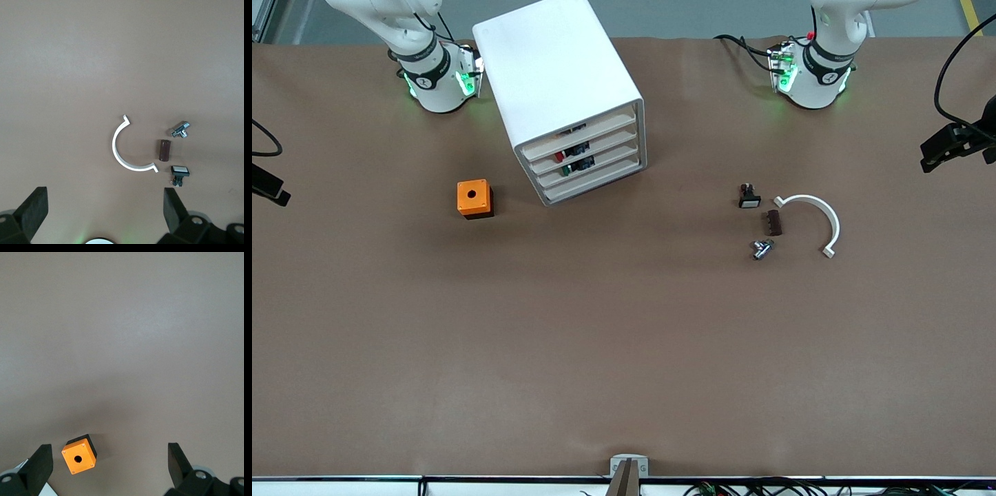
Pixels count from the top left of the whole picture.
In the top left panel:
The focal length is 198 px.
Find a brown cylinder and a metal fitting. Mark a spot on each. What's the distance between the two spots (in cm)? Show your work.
Brown cylinder: at (165, 149), depth ≈ 58.2 cm
Metal fitting: at (180, 130), depth ≈ 57.2 cm
Difference in the image plane ≈ 7.2 cm
Depth difference = 58.2 − 57.2 = 1.0 cm
Total distance = √(difference in the image plane² + depth difference²) = √(7.2² + 1.0²) = 7.3 cm
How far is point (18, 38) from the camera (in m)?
0.574
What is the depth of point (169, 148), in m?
0.585
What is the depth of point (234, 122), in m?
0.577
